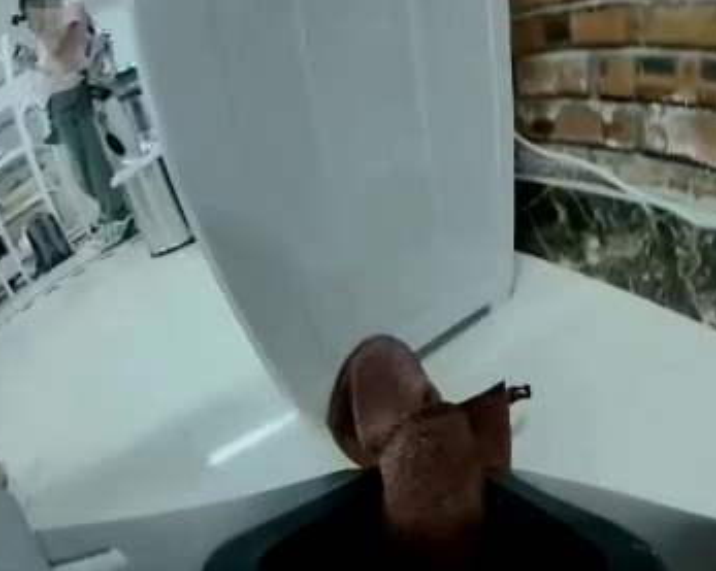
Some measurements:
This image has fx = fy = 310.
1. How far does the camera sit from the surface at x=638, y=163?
Around 25 cm
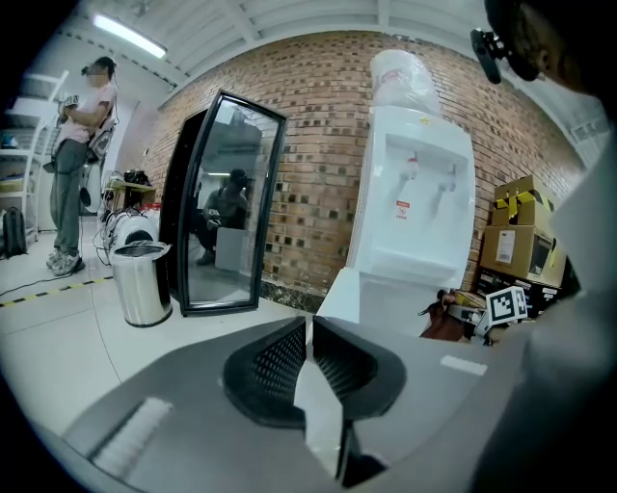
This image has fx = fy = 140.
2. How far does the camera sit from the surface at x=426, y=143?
Around 26 cm
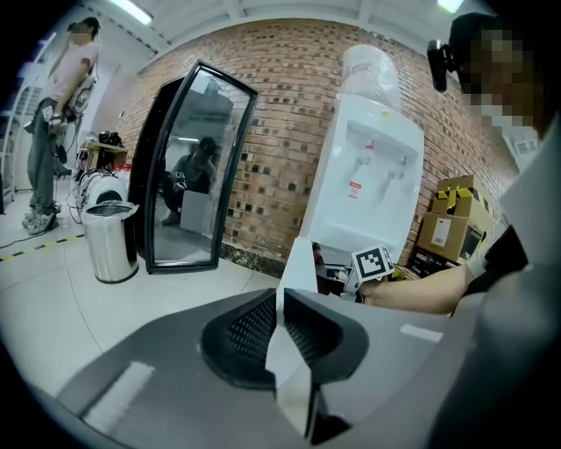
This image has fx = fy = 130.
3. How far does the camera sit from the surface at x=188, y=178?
Around 51 cm
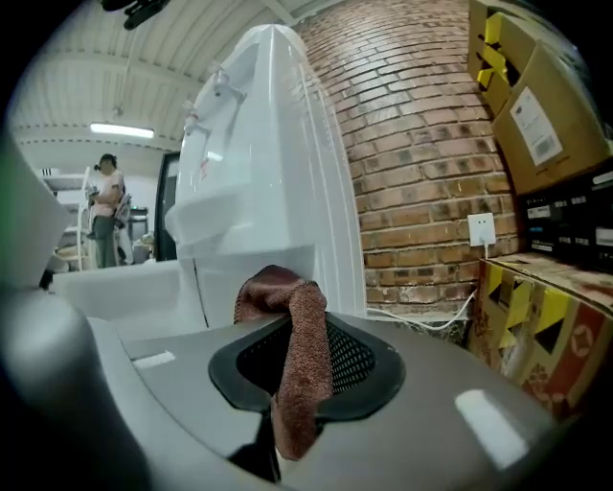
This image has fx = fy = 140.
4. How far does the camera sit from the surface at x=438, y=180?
Around 31 cm
